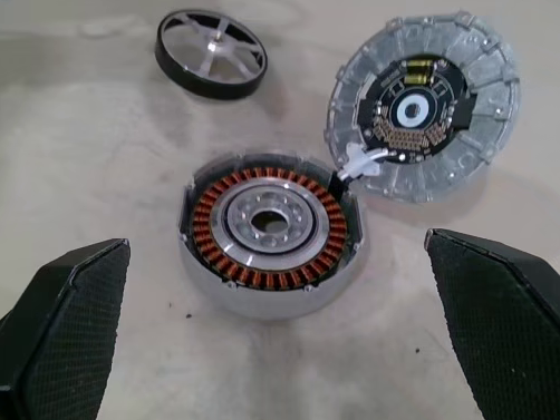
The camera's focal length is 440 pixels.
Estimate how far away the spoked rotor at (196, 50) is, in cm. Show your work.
Real size ≈ 8.1 cm
Endpoints: (157, 40), (266, 68)
Apparent size = √((266 − 157)² + (68 − 40)²) = 113 px
Depth = focal length × real size ÷ apparent size = 440 × 8.1 ÷ 113 = 31.5 cm
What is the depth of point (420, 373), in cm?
19.3
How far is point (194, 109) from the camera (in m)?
0.307
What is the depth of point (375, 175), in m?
0.221
